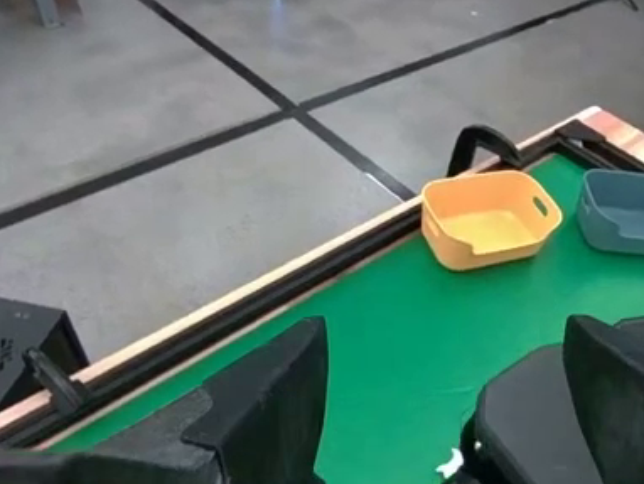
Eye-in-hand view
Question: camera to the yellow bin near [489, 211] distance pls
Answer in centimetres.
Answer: 70.9 cm

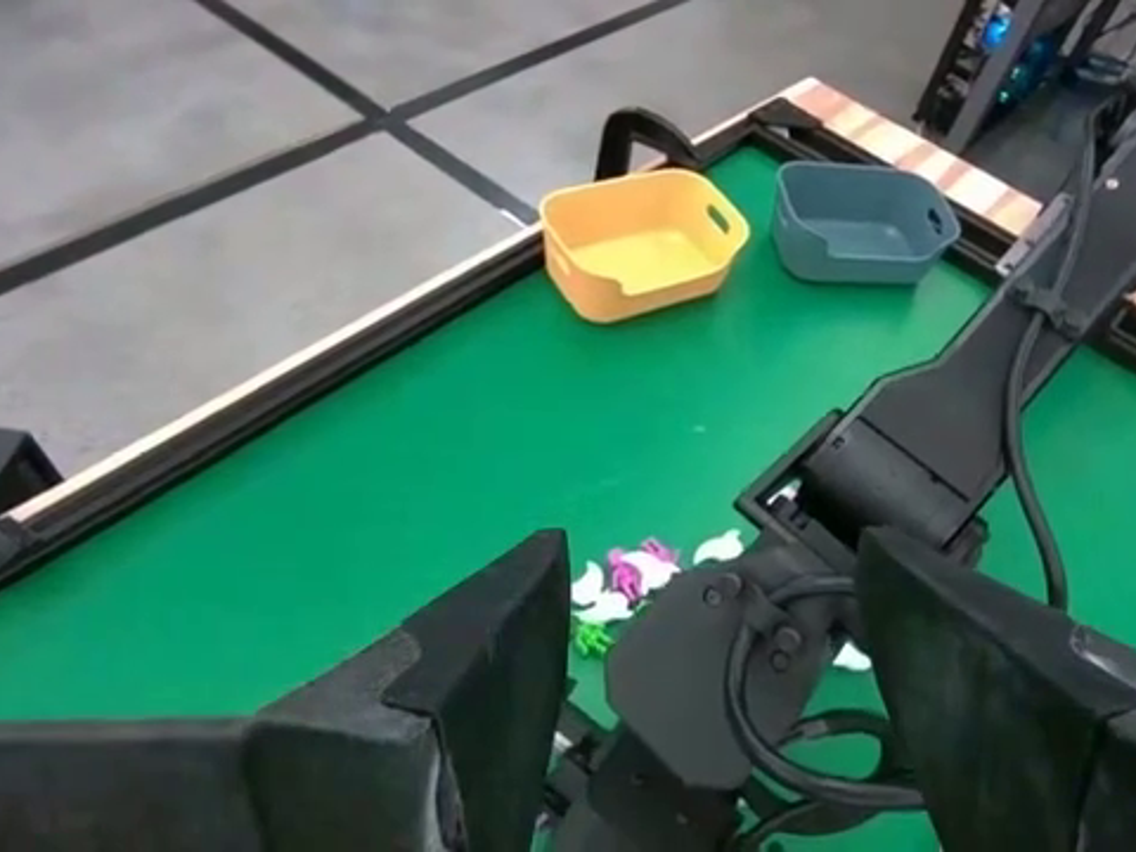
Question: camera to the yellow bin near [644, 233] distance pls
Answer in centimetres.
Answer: 67.5 cm

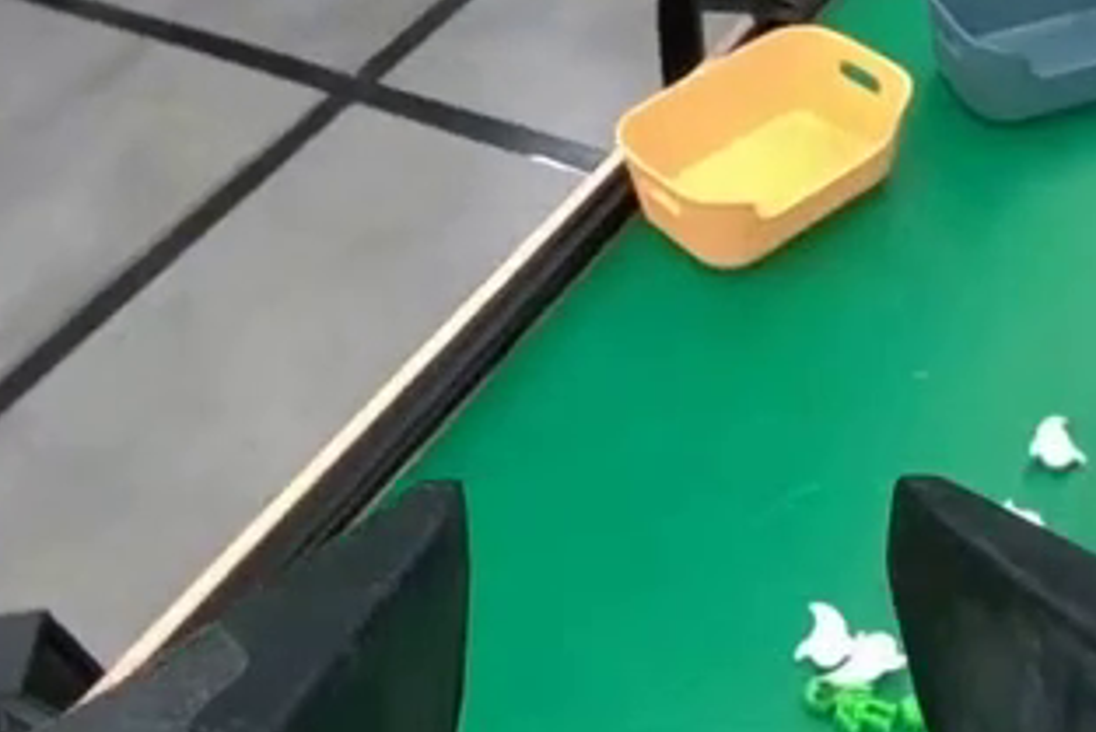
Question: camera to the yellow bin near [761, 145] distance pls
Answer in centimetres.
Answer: 70.1 cm

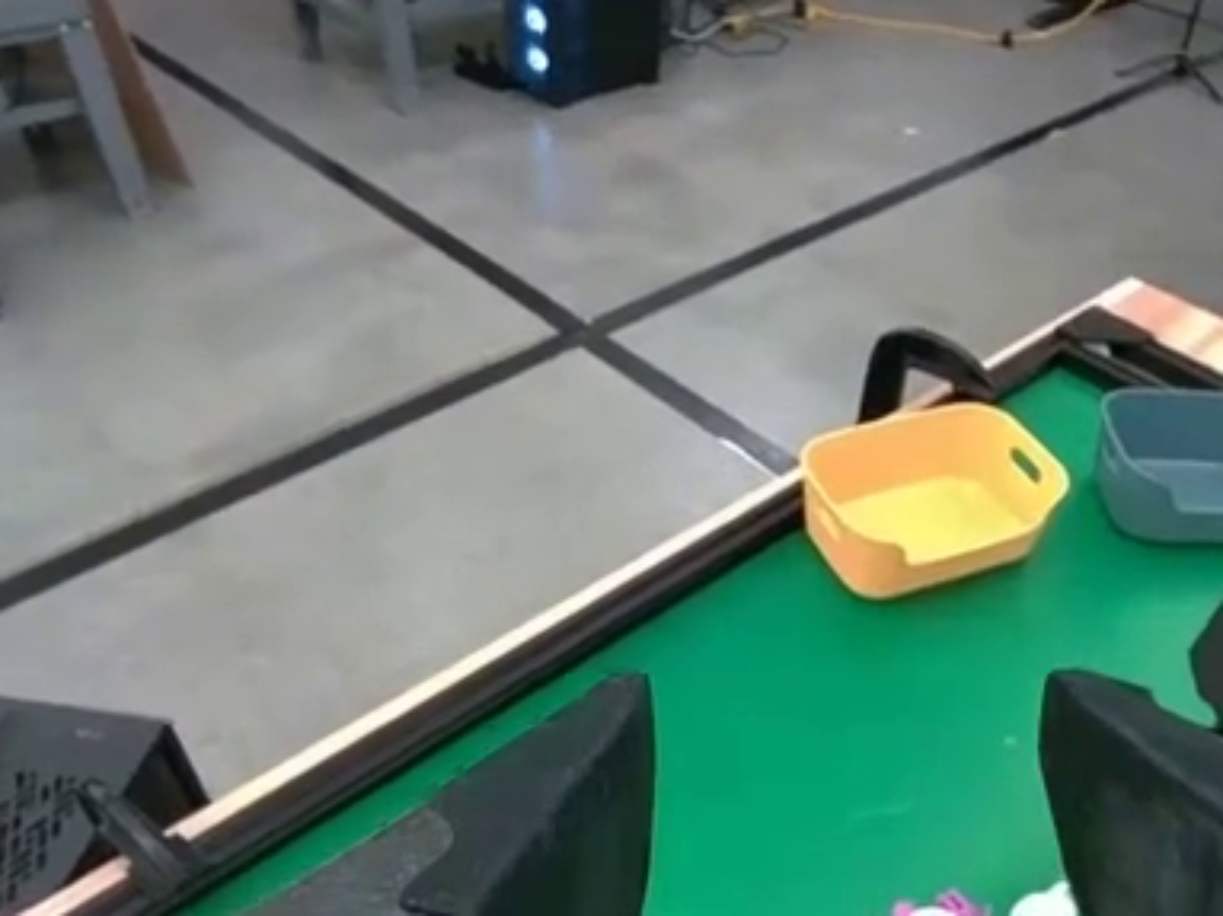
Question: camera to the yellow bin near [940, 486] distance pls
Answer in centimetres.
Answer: 71.5 cm

